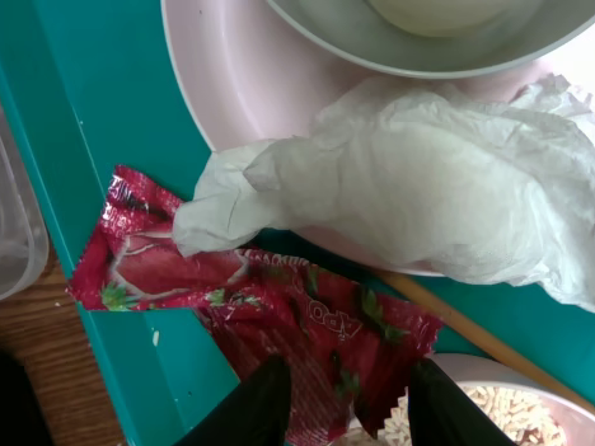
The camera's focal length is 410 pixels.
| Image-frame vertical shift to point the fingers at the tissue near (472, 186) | Up |
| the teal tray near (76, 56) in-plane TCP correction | Left: 0.106 m, then up: 0.063 m |
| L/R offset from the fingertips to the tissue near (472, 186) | Right: 0.032 m |
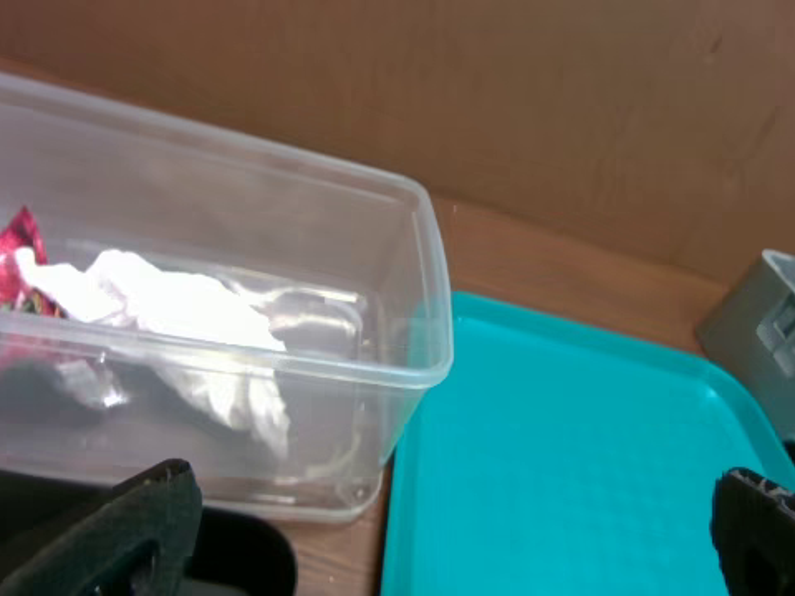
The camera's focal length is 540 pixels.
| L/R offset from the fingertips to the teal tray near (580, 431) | Right: 0.085 m |
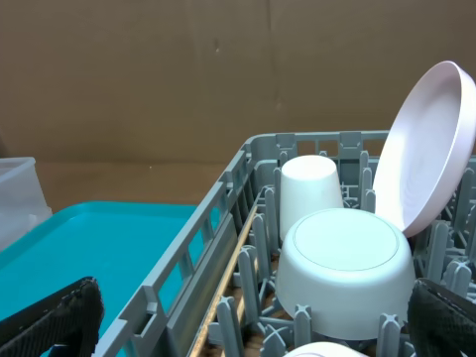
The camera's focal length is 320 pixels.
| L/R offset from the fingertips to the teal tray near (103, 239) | Left: 0.221 m |
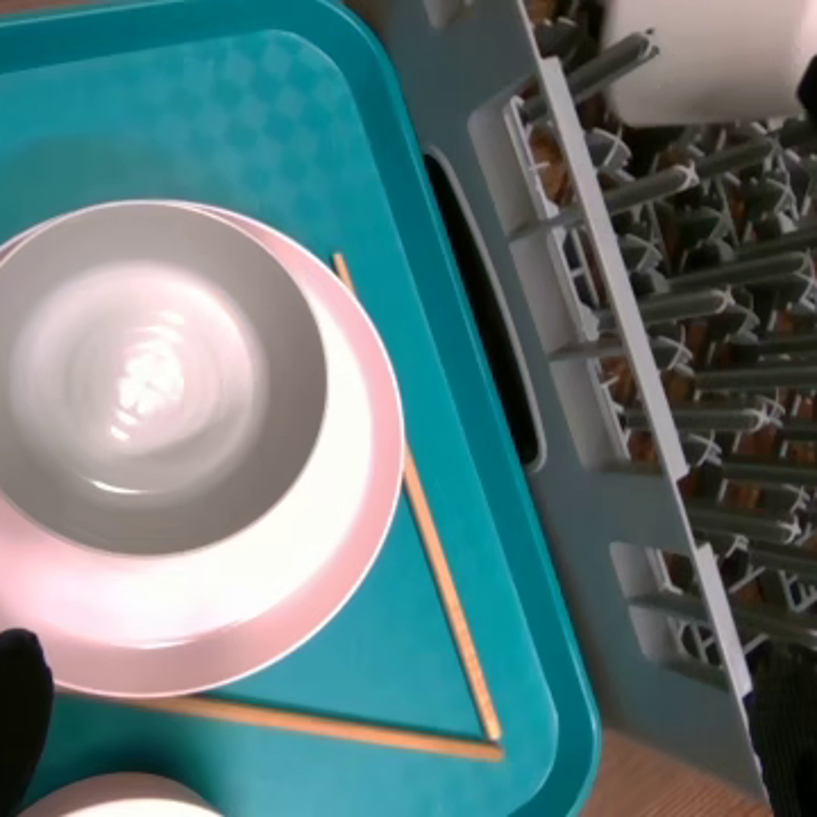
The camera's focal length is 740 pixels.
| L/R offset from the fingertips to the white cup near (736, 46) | Right: 0.129 m |
